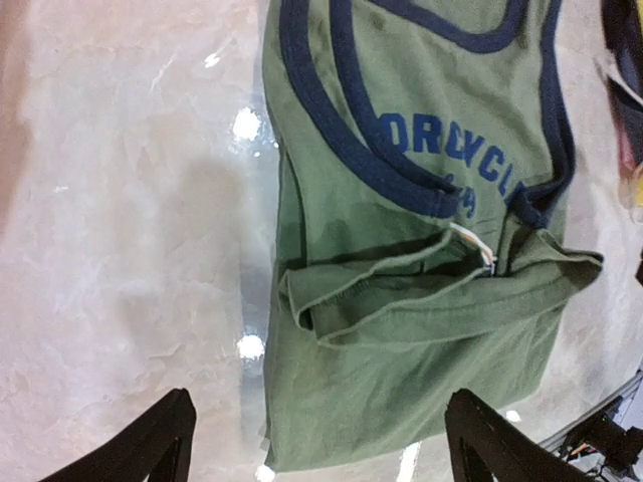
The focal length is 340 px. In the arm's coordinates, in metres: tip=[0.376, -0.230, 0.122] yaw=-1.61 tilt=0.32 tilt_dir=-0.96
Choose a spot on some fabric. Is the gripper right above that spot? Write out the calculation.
Fabric: at (423, 133)
Spot straight below the gripper: (268, 273)
Offset right in the image ~ 0.104 m
Offset up in the image ~ 0.088 m
Image right, in the arm's axes = (cos(yaw), sin(yaw)) = (cos(-1.61), sin(-1.61)) = (-0.039, -0.999)
Image up, in the arm's axes = (-sin(yaw), cos(yaw)) = (0.999, -0.039)
Move = offset right * image right + offset up * image up = 0.104 * (-0.039, -0.999) + 0.088 * (0.999, -0.039) = (0.084, -0.107) m
Target = tip + move = (0.376, -0.230) + (0.084, -0.107) = (0.460, -0.337) m
Distance to move = sqrt(0.084**2 + (-0.107)**2) = 0.136 m
Lined up (within 0.02 m)? 0.136 >= 0.02, so no
